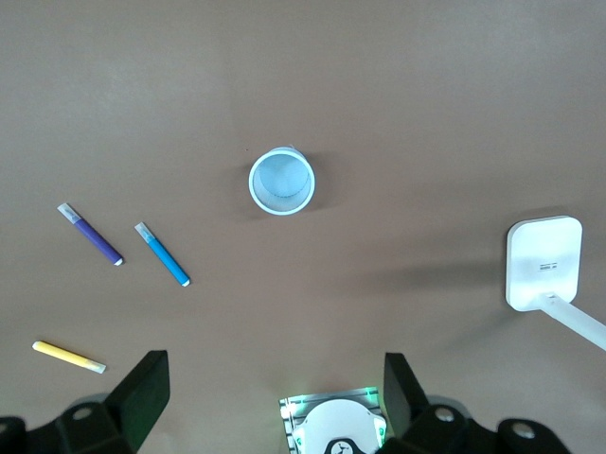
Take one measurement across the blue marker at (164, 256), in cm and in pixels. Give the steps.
True size ≈ 13.3 cm
Endpoints: (138, 224), (188, 284)
Size in the image = √((188 - 138)² + (284 - 224)²) = 78 px
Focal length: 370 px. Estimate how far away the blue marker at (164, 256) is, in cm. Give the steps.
Distance = focal length × true size / size in the image = 370 × 13.3 / 78 = 63.1 cm
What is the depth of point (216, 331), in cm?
67.8
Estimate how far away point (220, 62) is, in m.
0.54
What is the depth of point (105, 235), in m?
0.62
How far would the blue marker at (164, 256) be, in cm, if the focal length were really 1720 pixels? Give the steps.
Distance = focal length × true size / size in the image = 1720 × 13.3 / 78 = 293.3 cm
